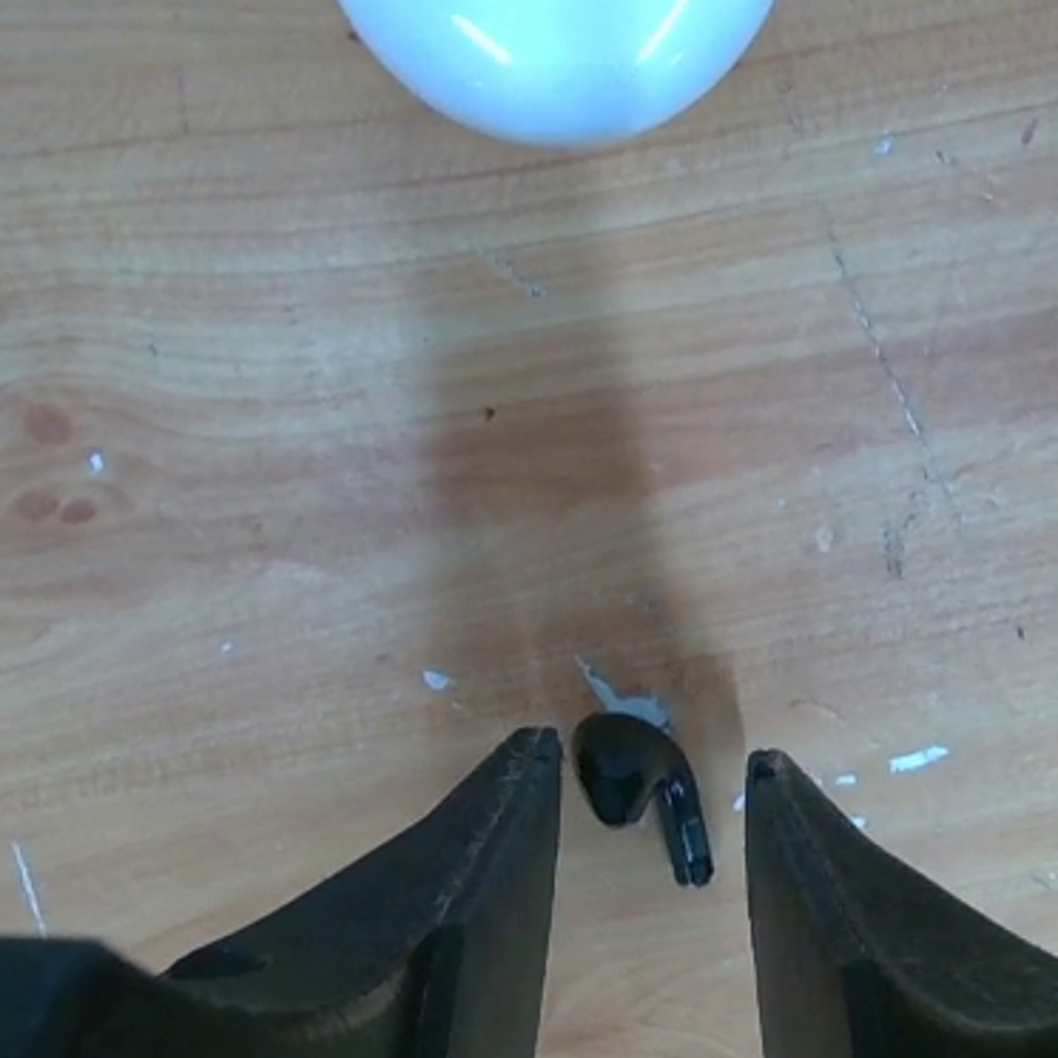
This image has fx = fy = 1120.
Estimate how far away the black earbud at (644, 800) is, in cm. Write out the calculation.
True span ~ 1.4 cm
Opposite edges: (605, 821), (694, 776)
Span in the image = sqrt((694 - 605)**2 + (821 - 776)**2) = 100 px
Depth = focal length * true span / span in the image = 1120 * 1.4 / 100 = 15.7 cm
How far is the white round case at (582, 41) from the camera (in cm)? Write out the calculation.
True span ~ 4.0 cm
Opposite edges: (362, 41), (752, 41)
Span in the image = 752 - 362 = 390 px
Depth = focal length * true span / span in the image = 1120 * 4.0 / 390 = 11.5 cm
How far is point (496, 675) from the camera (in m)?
0.154
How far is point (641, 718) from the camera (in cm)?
15.8
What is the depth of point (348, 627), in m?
0.150
